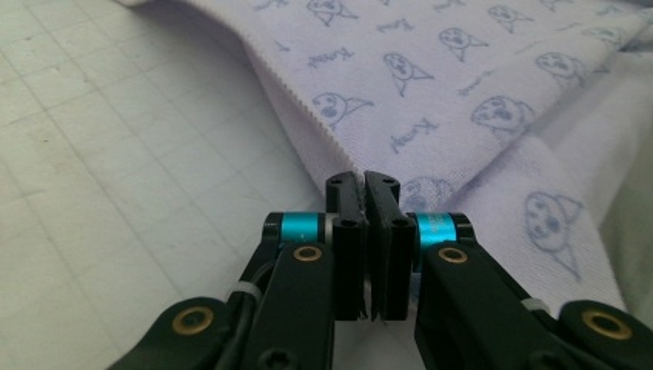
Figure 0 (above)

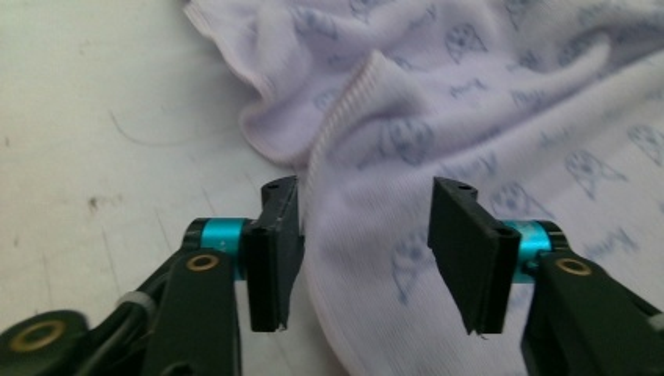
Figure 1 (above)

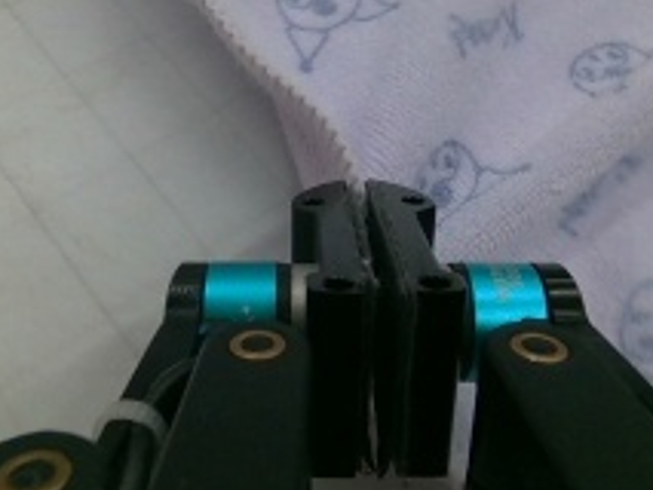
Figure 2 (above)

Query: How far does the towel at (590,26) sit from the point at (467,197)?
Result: Around 7.3 cm.
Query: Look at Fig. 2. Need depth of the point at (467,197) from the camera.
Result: Around 11.5 cm.
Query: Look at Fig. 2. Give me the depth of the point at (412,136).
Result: Around 12.0 cm.
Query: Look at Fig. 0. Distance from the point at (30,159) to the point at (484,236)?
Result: Around 15.9 cm.
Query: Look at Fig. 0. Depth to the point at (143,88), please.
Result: Around 14.3 cm.
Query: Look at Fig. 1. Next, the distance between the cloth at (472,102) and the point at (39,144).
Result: Around 19.9 cm.
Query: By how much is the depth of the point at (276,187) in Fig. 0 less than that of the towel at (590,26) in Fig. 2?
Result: 3.3 cm.
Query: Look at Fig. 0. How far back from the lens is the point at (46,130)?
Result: Around 12.5 cm.
